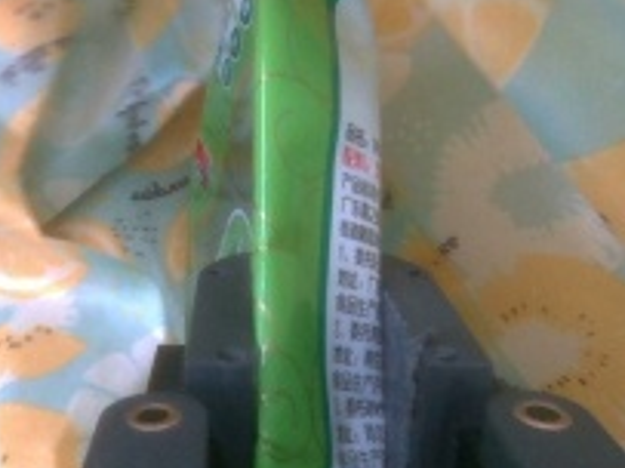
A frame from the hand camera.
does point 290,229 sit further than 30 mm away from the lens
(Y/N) Y
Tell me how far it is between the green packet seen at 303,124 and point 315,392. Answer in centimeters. 3.2
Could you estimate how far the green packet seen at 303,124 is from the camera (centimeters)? 8.3
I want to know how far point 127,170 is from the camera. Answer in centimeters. 17.4
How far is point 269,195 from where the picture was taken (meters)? 0.080
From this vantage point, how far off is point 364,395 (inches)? 3.2
